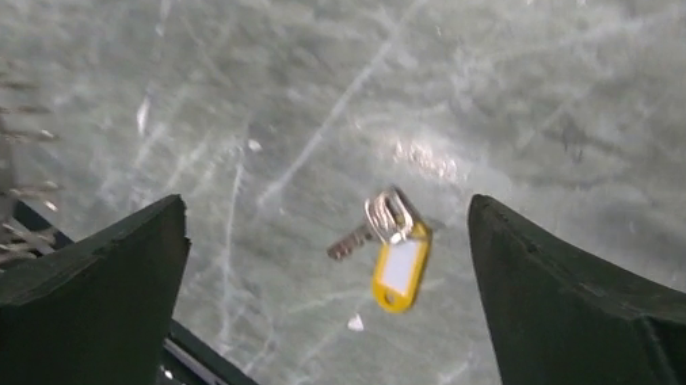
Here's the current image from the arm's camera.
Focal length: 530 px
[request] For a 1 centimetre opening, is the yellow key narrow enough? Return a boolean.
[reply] false
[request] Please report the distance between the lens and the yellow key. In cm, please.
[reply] 25.1 centimetres
